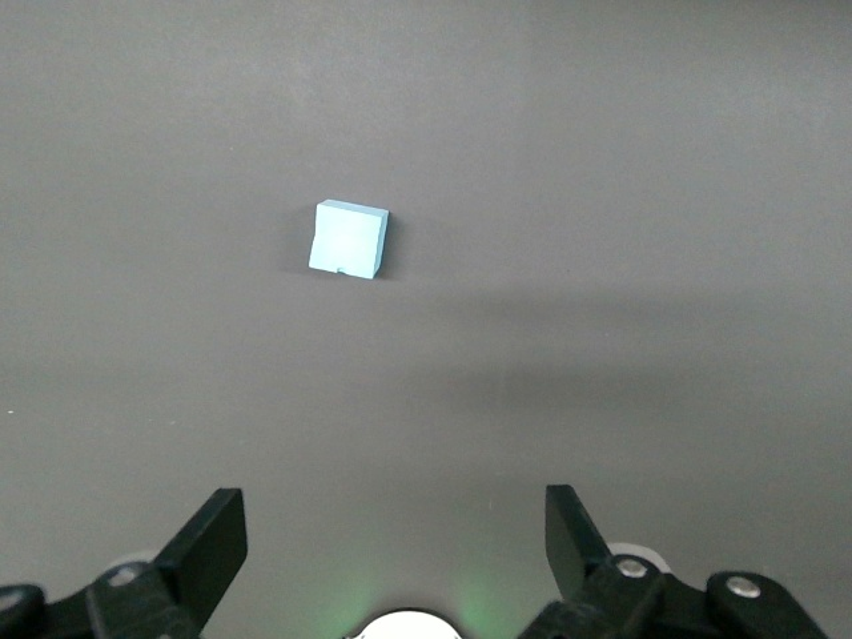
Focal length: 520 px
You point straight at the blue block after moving 0.07 metres left and 0.11 metres up.
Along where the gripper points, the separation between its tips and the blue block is 0.32 metres.
